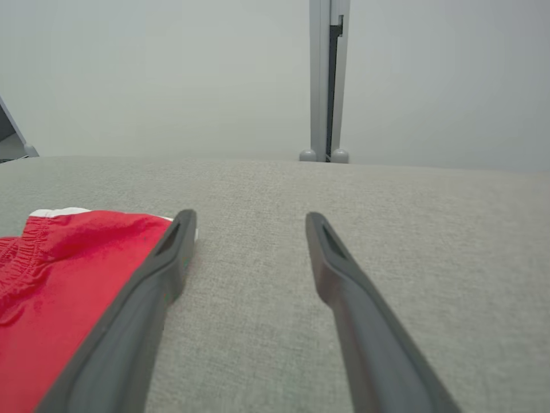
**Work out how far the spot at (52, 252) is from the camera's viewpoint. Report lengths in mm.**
185

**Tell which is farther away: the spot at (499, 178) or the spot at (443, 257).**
spot at (499, 178)

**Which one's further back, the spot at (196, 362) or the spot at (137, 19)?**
spot at (137, 19)

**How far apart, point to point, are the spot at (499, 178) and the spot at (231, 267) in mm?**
293

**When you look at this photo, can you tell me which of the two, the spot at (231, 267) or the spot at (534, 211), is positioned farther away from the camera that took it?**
spot at (534, 211)

